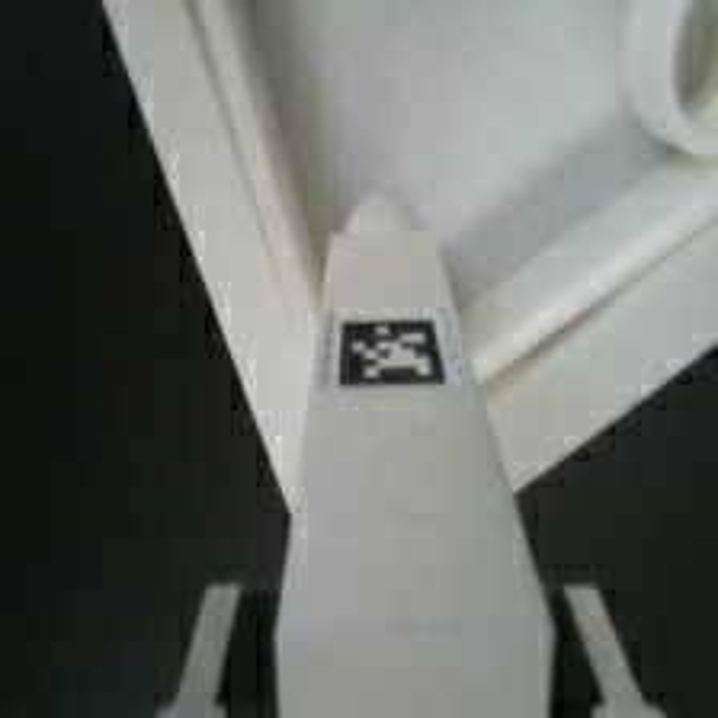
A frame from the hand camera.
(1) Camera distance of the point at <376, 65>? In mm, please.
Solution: Somewhere near 173 mm.
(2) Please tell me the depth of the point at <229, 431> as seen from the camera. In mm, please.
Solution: The camera is 203 mm from the point at <229, 431>.
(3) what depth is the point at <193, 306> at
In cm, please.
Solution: 19.4 cm.
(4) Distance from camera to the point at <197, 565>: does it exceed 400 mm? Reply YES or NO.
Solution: NO
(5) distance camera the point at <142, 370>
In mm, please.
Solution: Depth: 199 mm.
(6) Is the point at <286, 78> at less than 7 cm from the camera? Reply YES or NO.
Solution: NO
